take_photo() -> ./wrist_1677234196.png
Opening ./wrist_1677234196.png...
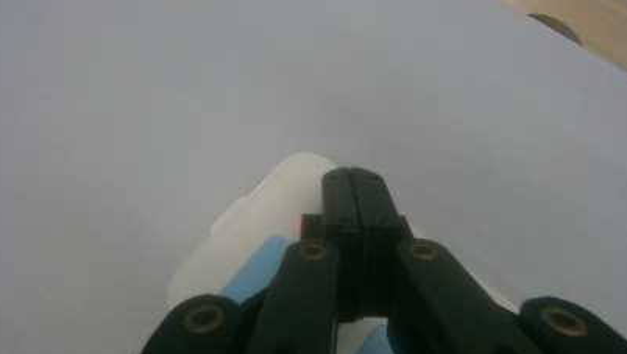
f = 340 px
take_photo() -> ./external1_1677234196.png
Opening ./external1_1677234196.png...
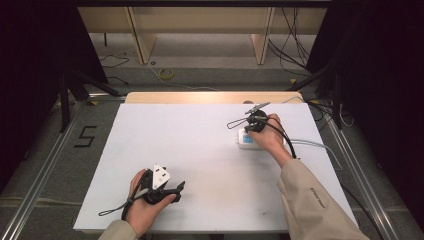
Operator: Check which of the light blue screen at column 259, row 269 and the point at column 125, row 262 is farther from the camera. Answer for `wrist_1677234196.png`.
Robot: The point at column 125, row 262.
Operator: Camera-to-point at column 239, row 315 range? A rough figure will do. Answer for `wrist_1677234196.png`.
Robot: About 2 in.
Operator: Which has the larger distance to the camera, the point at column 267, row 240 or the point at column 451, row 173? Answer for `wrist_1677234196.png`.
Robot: The point at column 451, row 173.
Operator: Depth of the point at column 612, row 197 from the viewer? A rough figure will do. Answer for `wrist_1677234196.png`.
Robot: About 6 in.
